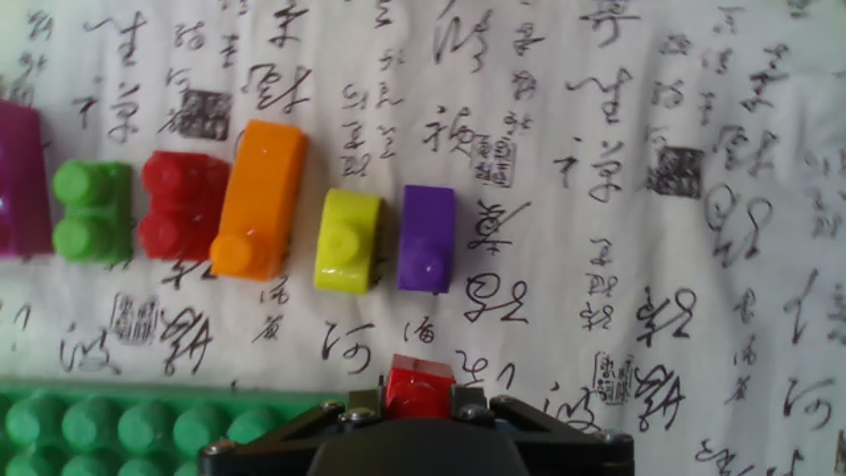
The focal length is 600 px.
Find the true width of the purple brick at (427, 236).
A) 0.030 meters
B) 0.053 meters
A
How broad is the orange brick at (251, 242)?
A) 0.041 meters
B) 0.007 meters
C) 0.012 meters
D) 0.023 meters
A
Which is the bigger of the two objects in reality, the orange brick at (251, 242) or the green block at (93, 184)?
A) the green block
B) the orange brick
B
